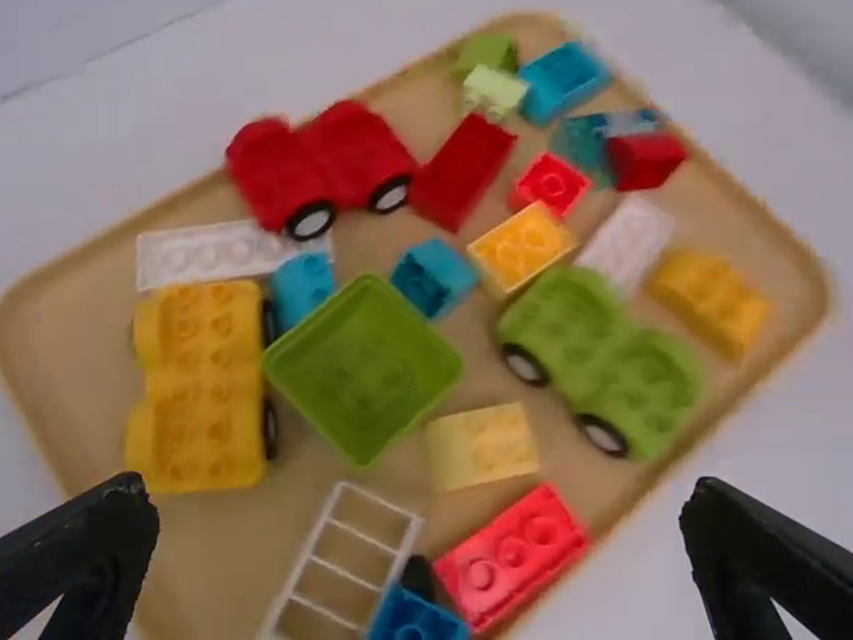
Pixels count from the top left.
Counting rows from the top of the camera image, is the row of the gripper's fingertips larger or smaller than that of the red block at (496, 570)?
smaller
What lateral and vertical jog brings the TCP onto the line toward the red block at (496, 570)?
3.5 centimetres right / 13.2 centimetres down
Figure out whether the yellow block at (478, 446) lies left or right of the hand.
right
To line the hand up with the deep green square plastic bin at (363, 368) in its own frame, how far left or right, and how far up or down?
2.3 centimetres left / 6.1 centimetres down
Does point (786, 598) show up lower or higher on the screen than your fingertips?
lower
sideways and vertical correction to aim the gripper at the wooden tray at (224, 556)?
8.4 centimetres left / 13.2 centimetres down
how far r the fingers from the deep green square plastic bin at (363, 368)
about 15.5 centimetres
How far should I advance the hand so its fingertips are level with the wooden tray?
about 9.8 centimetres
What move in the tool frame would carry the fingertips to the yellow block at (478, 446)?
2.8 centimetres right / 9.2 centimetres down / 12.4 centimetres forward
